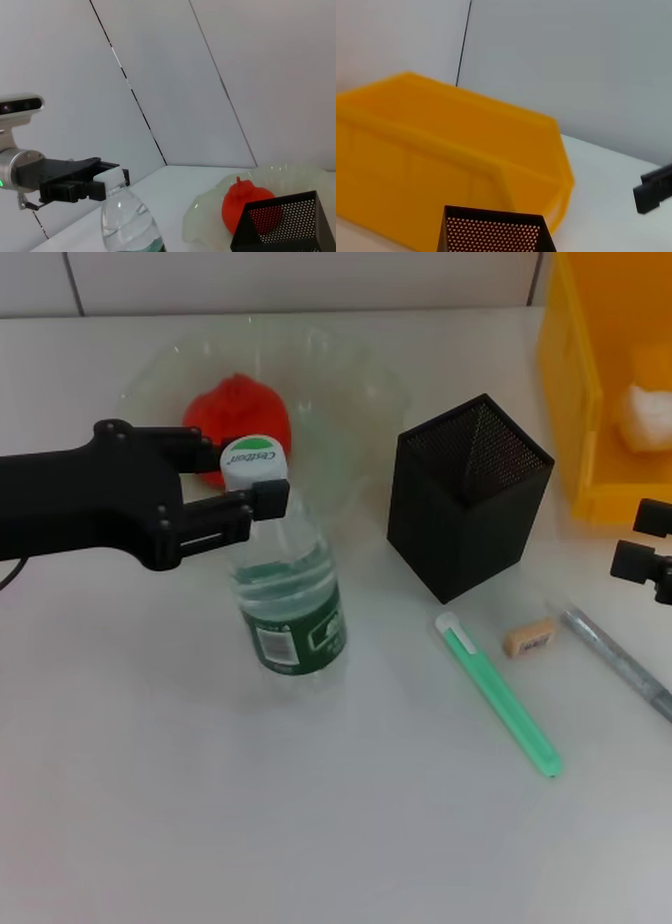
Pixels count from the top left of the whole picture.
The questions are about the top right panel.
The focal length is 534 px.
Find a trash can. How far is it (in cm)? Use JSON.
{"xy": [435, 164], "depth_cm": 45.1}
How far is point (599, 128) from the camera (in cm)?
83.7
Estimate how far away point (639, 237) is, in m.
0.582
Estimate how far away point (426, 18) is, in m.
0.745
